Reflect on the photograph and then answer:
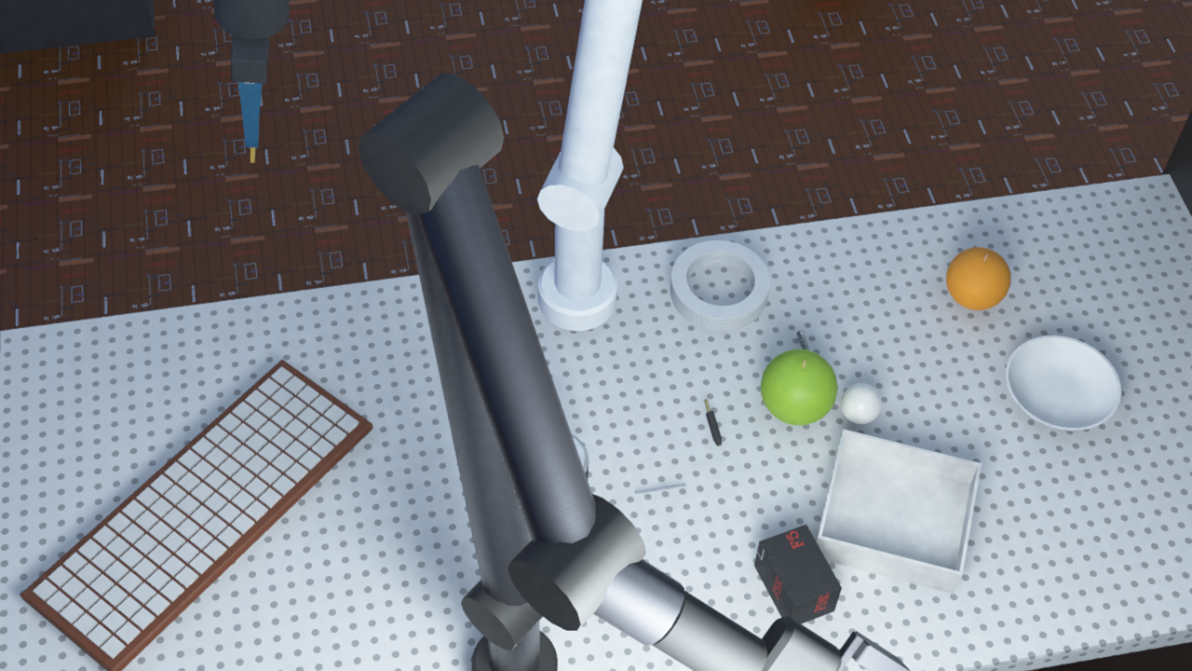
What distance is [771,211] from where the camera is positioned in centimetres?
316.6

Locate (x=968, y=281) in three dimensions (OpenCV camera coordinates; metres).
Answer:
(0.404, -0.058, 1.809)

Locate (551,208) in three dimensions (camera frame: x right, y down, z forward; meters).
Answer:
(-0.045, -0.128, 1.674)

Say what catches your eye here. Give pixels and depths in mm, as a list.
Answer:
- bowl [1063, 383]: 1793 mm
- tray [899, 511]: 1695 mm

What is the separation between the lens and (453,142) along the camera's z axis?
1009mm

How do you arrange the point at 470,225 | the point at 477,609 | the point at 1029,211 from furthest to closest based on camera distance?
the point at 1029,211 → the point at 477,609 → the point at 470,225

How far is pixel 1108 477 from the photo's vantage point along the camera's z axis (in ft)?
5.672

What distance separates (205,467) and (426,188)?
777mm

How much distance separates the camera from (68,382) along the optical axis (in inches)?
69.41

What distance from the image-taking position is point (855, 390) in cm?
173.5

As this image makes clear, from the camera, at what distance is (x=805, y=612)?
5.254ft

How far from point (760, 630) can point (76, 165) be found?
2.042 meters

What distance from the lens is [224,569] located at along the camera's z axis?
1.633 metres

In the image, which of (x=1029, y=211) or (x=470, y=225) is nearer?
(x=470, y=225)

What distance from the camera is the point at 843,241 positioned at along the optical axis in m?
1.906

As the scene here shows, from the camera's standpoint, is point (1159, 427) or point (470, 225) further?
point (1159, 427)

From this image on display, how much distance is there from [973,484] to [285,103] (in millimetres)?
1991

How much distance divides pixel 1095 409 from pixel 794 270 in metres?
0.359
